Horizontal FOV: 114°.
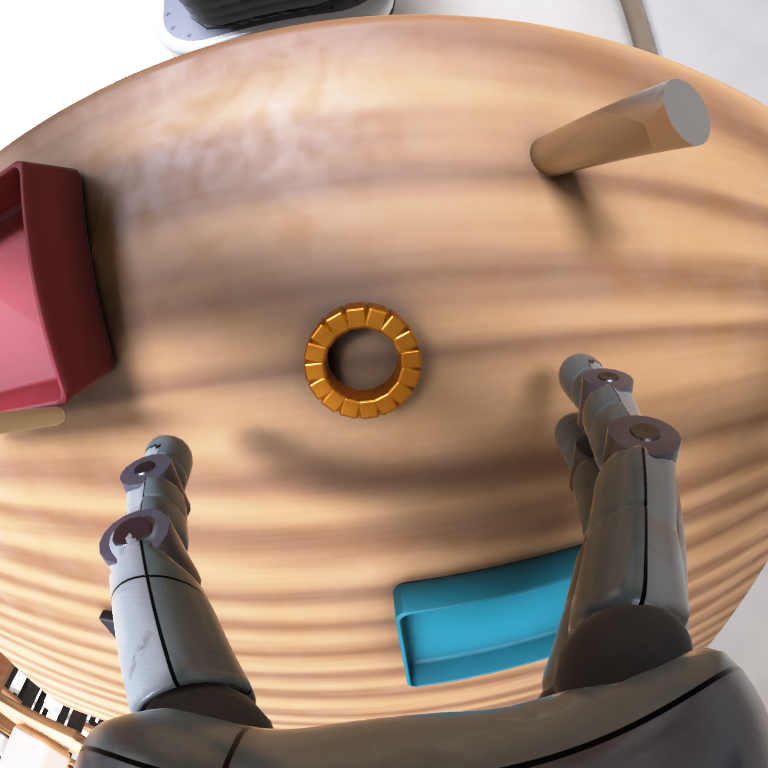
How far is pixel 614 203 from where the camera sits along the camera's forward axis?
15.4cm

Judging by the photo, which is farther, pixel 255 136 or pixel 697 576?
pixel 697 576

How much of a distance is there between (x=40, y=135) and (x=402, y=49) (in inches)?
7.66

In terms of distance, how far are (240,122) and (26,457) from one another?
0.254 meters

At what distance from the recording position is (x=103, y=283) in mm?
152

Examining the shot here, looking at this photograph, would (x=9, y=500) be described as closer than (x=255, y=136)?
No

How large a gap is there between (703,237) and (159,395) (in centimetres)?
31.9

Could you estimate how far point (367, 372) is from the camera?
178 millimetres

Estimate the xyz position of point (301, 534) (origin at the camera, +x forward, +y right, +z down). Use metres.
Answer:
(0.211, -0.048, 0.088)

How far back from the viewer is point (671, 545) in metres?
0.043

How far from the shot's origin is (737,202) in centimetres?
15.2

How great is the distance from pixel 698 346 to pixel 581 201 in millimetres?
126

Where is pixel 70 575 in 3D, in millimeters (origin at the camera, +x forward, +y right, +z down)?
(224, -270, 165)

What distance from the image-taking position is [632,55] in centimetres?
12.2

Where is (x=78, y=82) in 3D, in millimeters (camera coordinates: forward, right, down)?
(592, -858, -846)

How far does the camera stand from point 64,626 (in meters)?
0.257

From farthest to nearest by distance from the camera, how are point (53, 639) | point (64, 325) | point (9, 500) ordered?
point (53, 639) → point (9, 500) → point (64, 325)

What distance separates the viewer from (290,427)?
0.609 ft

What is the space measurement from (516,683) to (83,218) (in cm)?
53.6

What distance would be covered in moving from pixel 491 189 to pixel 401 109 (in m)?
0.053

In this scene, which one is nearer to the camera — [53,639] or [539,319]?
[539,319]

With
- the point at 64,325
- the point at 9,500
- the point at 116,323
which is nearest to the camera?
the point at 64,325

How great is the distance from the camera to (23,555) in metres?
0.217
